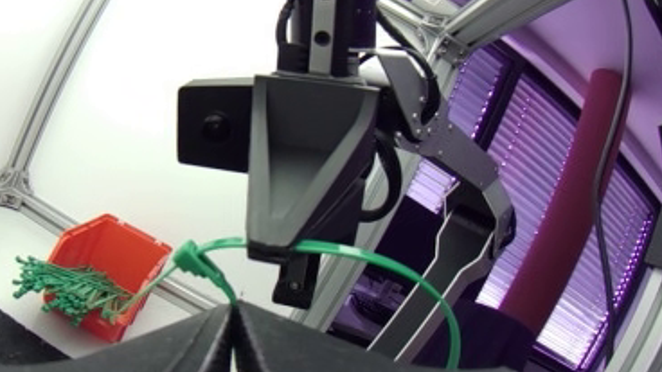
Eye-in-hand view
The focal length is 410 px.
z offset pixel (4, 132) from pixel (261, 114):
49.3cm
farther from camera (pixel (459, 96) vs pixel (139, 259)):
Pixel (459, 96)
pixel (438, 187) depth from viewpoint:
267.4cm
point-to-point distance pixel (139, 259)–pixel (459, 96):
243.1cm
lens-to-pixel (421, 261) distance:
201.9cm
